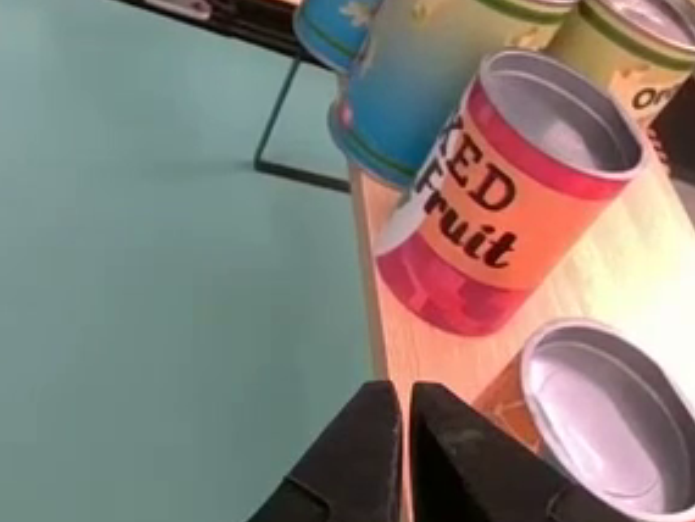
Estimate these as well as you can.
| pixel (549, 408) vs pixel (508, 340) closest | pixel (549, 408) |
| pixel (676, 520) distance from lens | 20.0 cm |
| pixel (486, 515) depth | 6.9 cm |
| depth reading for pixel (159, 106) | 54.6 cm |
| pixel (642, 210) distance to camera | 41.0 cm |
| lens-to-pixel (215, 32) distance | 62.8 cm |
